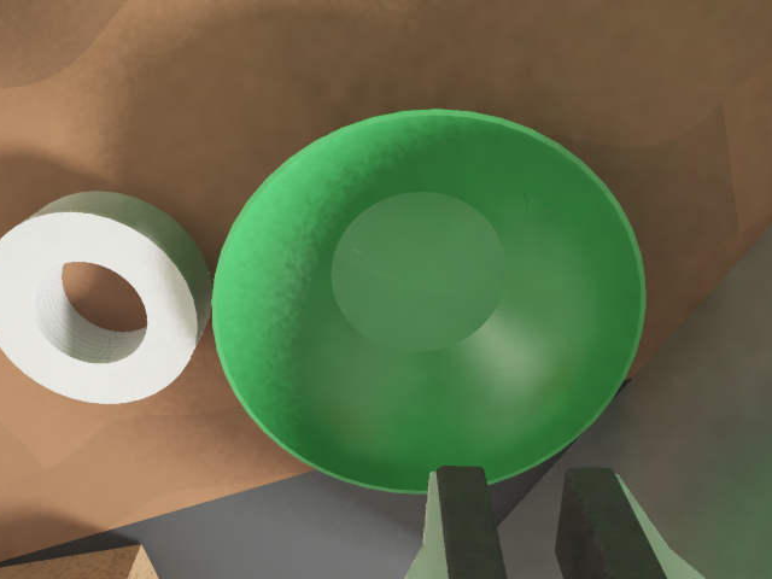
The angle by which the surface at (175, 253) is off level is 89°.
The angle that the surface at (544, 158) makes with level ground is 60°.
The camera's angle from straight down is 25°.
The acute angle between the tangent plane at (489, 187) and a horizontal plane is 37°.
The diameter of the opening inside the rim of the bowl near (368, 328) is 10.5 cm.
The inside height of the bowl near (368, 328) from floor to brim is 3.2 cm.
